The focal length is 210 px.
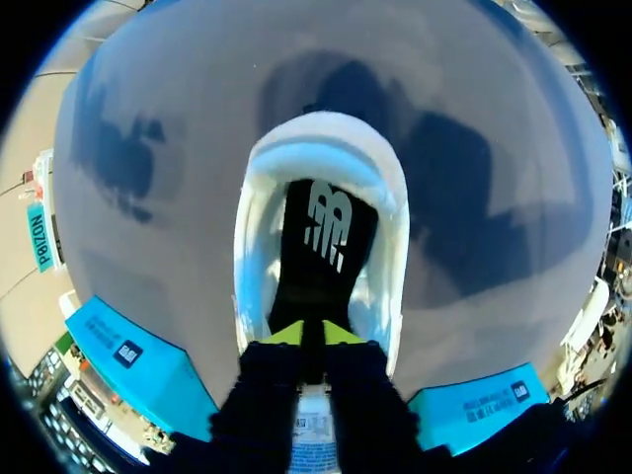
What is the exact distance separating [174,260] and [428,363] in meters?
0.362

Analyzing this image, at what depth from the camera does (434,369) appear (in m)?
0.231

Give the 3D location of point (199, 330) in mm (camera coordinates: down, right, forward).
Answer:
(126, -164, 248)

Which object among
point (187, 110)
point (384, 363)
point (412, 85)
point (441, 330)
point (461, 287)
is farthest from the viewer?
point (441, 330)

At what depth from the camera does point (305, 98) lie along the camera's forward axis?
0.458ft

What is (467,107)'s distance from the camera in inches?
4.72

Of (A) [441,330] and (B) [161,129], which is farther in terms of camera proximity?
(A) [441,330]

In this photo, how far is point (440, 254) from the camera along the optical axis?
0.563ft

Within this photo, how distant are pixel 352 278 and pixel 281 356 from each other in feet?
0.250

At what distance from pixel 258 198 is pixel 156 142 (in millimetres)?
191

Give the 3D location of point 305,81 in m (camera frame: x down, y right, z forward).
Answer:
(-0.132, -0.007, 0.134)

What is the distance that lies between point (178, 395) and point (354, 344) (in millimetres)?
366

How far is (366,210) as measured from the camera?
119 millimetres

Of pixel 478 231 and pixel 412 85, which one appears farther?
pixel 478 231

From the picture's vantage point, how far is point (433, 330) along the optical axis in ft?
0.668

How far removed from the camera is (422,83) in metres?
0.121

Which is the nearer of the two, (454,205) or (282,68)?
(282,68)

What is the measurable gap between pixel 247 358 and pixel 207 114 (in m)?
0.198

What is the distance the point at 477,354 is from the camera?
8.49 inches

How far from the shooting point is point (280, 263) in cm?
14.2

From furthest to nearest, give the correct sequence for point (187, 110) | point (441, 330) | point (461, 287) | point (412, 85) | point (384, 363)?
point (441, 330), point (461, 287), point (187, 110), point (412, 85), point (384, 363)

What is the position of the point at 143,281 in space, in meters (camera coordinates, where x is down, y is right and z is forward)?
(0.061, -0.260, 0.235)

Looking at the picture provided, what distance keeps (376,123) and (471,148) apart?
9.3 centimetres
